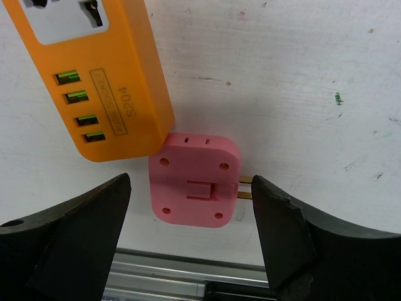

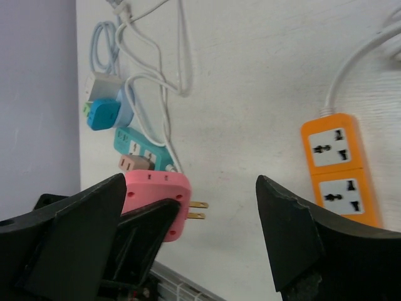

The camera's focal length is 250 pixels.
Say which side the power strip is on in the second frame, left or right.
Right.
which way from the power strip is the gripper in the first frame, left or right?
Right.
